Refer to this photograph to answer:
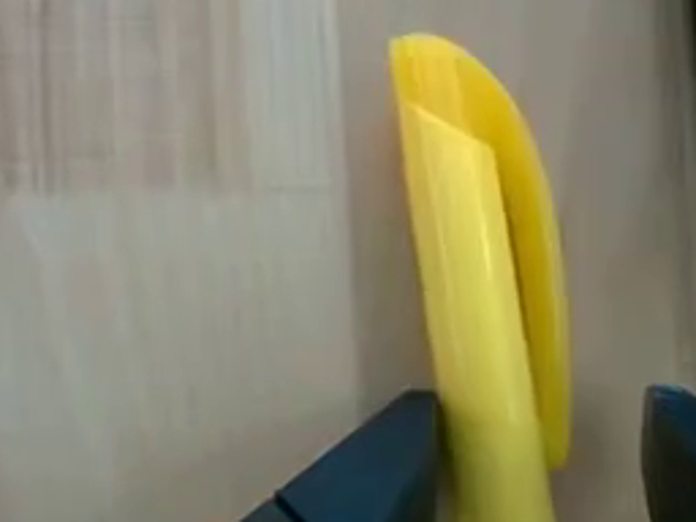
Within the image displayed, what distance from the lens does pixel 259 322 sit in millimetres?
102

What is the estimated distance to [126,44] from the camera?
10.4cm

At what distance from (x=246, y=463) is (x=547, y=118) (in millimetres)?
55

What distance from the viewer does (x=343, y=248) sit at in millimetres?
104

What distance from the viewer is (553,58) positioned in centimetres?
10.9

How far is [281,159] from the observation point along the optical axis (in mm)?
104

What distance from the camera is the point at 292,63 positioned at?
10.5 cm

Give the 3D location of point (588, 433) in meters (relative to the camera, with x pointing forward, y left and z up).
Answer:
(0.105, -0.029, -0.021)

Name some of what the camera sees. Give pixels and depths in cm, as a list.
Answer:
- yellow highlighter [479, 362]: 9.5 cm

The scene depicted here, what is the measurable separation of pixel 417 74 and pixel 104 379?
0.049 m

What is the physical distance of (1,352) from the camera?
99 mm

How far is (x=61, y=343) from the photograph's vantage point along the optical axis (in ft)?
0.328

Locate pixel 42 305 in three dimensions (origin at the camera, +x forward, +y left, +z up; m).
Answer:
(0.100, 0.033, -0.005)

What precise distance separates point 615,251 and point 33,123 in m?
0.070
